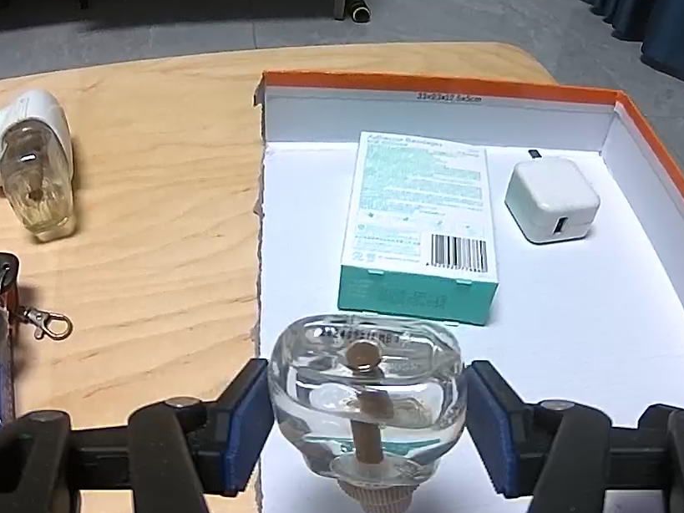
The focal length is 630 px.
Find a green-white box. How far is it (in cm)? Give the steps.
Location: (417, 251)
Edges: (347, 219), (493, 235)
Apparent size = sqrt((493 - 347)**2 + (235 - 219)**2) = 147 px
Physical size ~ 6.9 cm
Depth = focal length * physical size / apparent size = 630 * 6.9 / 147 = 29.6 cm
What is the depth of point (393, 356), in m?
0.138
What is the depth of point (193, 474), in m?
0.081
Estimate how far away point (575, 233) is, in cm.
33.5
